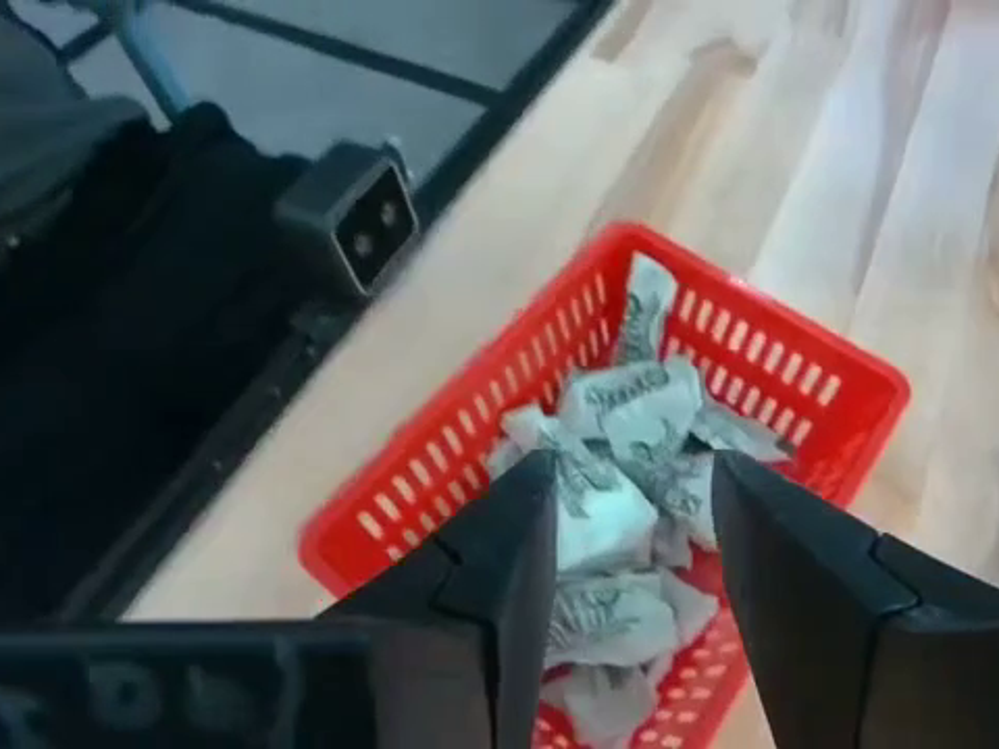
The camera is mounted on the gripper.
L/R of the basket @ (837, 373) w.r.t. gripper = Right.
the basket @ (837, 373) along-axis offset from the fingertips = 10.9 cm.
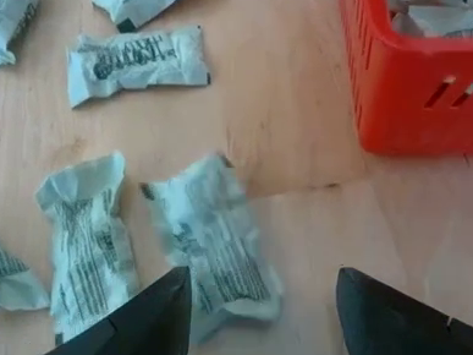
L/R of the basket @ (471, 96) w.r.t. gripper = Right.
